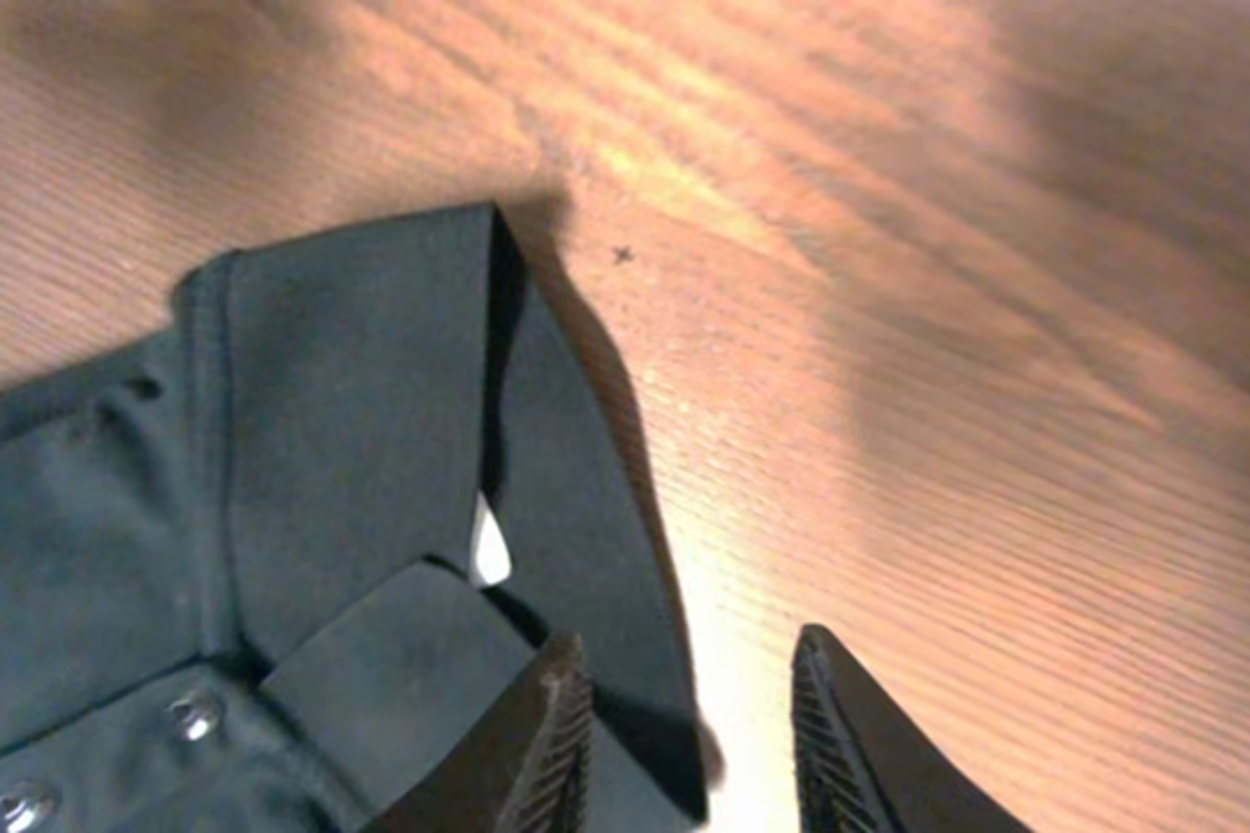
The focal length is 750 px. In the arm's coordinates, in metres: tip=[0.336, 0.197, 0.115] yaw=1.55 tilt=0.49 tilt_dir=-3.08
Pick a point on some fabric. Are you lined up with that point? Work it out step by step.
Fabric: at (216, 487)
Where the gripper would land: (705, 560)
Offset right in the picture ≈ -0.135 m
Offset up in the picture ≈ 0.020 m
Picture right, in the arm's axes = (cos(yaw), sin(yaw)) = (cos(1.55), sin(1.55)) = (0.021, 1.000)
Picture up, in the arm's axes = (-sin(yaw), cos(yaw)) = (-1.000, 0.021)
Move = offset right · picture right + offset up · picture up = -0.135 · (0.021, 1.000) + 0.020 · (-1.000, 0.021) = (-0.023, -0.135) m
New position = tip + move = (0.336, 0.197) + (-0.023, -0.135) = (0.313, 0.062) m
Distance to move = √((-0.023)² + (-0.135)²) = 0.137 m
Lined up (within 0.02 m)? 0.137 ≥ 0.02, so no
